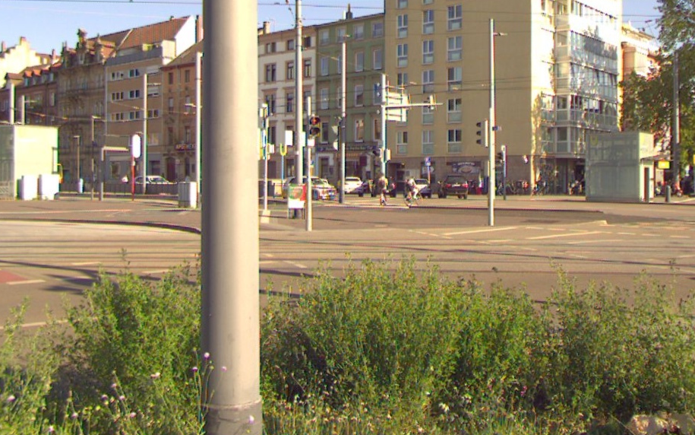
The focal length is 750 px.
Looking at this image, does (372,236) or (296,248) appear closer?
(296,248)

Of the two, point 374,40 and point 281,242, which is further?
point 374,40

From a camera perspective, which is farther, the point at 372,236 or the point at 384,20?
the point at 384,20

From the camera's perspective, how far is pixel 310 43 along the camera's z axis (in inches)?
3089

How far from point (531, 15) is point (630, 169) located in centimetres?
2104

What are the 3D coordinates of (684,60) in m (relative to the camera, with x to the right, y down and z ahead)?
(27.09, -12.16, 59.84)

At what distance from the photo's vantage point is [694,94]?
224ft

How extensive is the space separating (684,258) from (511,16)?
53.4 metres

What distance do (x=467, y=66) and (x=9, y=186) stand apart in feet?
131

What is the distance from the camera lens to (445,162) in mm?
68256

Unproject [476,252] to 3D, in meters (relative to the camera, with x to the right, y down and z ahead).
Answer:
(2.44, 0.63, 14.25)

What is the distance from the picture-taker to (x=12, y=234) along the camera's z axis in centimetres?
1782

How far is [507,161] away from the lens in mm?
64267

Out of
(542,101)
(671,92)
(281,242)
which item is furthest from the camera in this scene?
(671,92)

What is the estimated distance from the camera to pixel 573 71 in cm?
6674

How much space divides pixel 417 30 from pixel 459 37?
4683 mm

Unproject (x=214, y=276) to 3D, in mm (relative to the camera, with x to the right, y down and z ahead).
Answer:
(-1963, 820, 11050)

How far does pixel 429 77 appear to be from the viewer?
68880mm

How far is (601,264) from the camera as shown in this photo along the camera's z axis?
12.5 m

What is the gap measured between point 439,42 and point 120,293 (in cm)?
6183

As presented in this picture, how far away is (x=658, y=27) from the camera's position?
2588 inches

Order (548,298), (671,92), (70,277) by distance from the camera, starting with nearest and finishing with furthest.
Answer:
1. (548,298)
2. (70,277)
3. (671,92)

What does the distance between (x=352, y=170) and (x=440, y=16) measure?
17.2m
